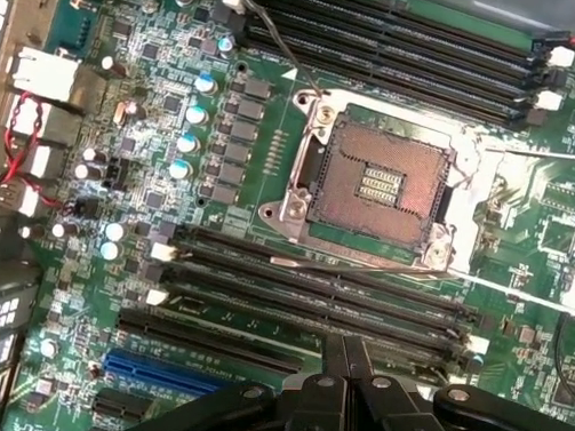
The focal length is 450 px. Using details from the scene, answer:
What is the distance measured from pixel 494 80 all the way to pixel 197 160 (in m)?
0.147

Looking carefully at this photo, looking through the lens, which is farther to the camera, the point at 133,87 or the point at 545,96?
the point at 133,87

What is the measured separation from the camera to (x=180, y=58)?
0.710 ft

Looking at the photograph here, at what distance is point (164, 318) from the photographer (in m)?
0.218

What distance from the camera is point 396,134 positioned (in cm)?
21.4

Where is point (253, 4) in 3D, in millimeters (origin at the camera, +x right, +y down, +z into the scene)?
(-15, -94, 202)

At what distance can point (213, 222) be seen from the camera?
21.7 centimetres

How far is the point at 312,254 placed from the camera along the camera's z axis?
21.6cm

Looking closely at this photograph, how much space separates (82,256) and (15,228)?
32 millimetres

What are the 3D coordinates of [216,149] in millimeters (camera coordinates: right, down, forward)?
(-33, -31, 215)

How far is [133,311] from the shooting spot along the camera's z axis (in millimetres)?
217

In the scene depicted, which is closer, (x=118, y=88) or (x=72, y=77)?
(x=72, y=77)

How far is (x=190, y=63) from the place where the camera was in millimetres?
216

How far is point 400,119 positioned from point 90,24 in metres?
0.153

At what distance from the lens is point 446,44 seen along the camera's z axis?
0.211m

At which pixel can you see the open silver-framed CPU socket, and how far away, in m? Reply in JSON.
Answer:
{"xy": [383, 185], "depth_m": 0.215}

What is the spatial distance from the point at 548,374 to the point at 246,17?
0.726 feet

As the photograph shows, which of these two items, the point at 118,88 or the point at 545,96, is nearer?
the point at 545,96
